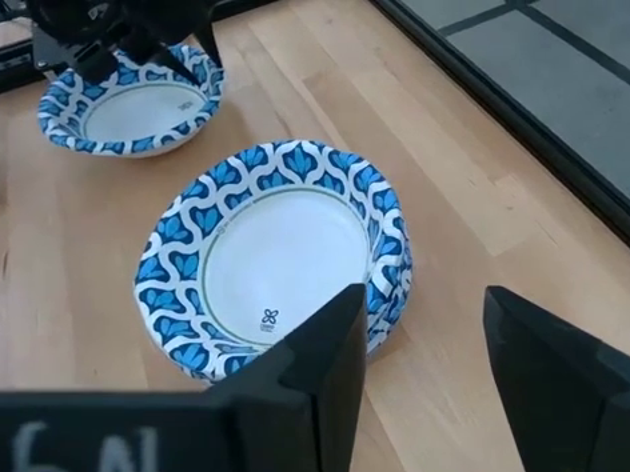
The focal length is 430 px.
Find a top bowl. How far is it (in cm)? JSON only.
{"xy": [132, 115], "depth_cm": 45.8}
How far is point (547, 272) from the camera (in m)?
0.343
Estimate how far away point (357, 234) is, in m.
0.314
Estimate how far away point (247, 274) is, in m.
0.327
